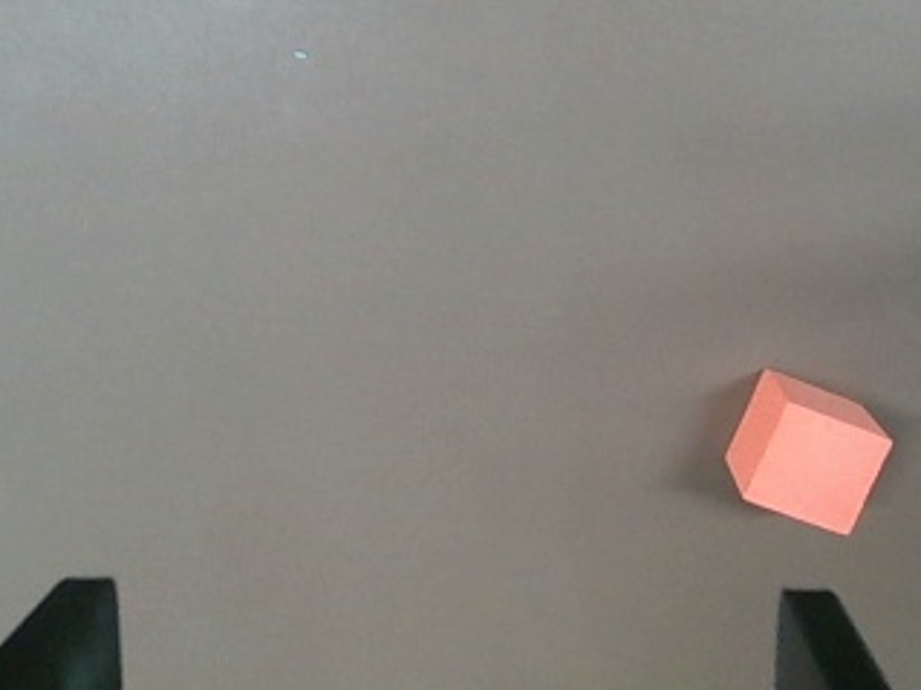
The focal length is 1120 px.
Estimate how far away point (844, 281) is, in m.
0.64
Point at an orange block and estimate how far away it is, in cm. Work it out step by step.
Position in the image: (809, 448)
Opposite edges: (739, 424), (873, 484)
Span in the image = √((873 − 739)² + (484 − 424)²) = 147 px
Real span ≈ 7.8 cm
Distance from the camera = focal length × real span / span in the image = 1120 × 7.8 / 147 = 59.4 cm
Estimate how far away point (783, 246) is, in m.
0.64
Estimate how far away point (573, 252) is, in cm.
63.6
